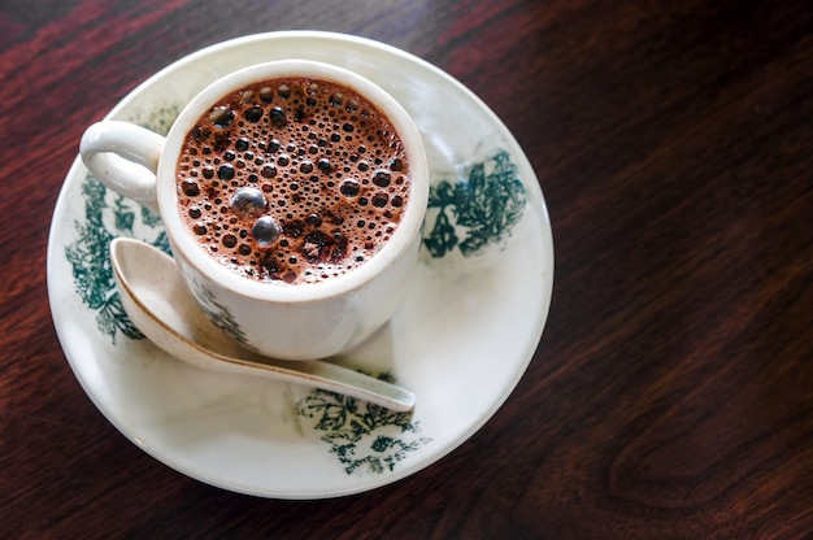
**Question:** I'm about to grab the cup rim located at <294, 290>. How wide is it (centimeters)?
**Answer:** 7.6 cm

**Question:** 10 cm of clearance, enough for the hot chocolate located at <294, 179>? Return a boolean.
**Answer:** true

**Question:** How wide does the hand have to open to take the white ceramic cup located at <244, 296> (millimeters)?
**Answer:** 80 mm

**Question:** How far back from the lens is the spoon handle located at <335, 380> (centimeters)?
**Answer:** 39.8 cm

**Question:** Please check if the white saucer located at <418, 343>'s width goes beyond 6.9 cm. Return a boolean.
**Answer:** true

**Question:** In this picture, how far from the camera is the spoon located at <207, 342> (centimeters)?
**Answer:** 41.2 cm

